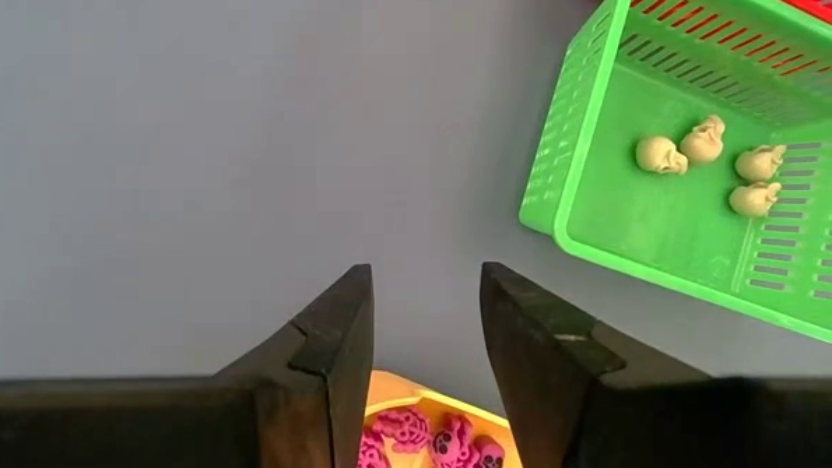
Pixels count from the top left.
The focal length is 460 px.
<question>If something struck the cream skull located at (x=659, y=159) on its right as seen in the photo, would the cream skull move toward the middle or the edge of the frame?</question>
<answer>the middle</answer>
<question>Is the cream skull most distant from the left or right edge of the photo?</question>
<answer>left</answer>
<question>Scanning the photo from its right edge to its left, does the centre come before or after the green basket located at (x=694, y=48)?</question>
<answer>after</answer>
